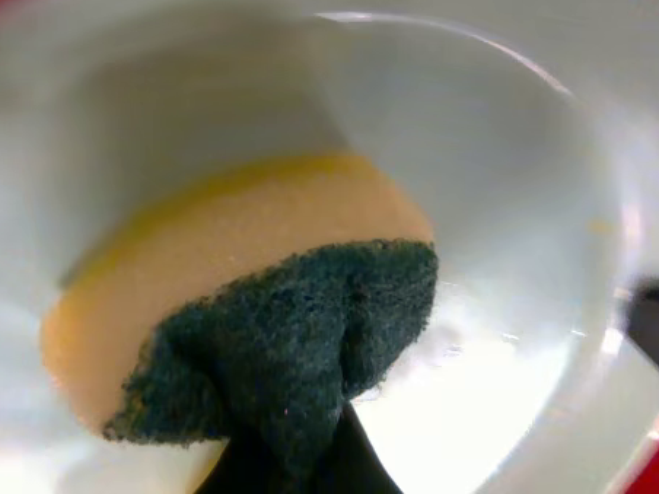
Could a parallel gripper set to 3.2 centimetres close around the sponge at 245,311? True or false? false
